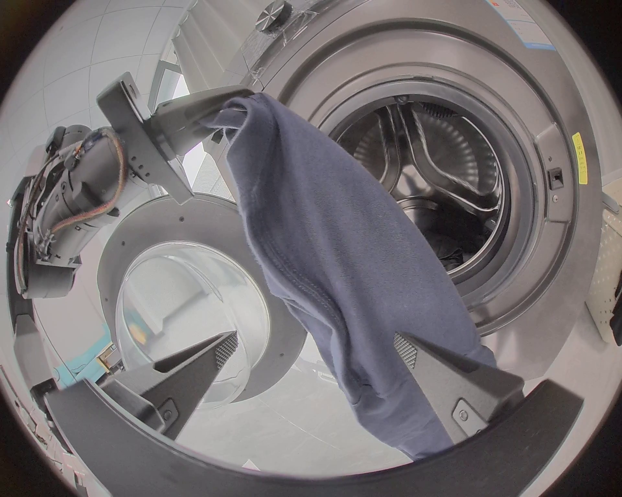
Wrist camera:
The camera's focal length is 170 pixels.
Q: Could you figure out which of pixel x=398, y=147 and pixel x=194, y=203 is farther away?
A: Pixel x=398, y=147
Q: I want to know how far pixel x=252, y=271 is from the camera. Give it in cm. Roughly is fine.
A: 27 cm
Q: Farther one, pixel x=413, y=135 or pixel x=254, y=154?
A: Pixel x=413, y=135
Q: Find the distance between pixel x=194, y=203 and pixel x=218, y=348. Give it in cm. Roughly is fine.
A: 24 cm
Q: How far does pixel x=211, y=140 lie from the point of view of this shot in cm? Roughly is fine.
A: 27 cm
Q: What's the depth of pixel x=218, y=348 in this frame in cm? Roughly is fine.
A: 8 cm
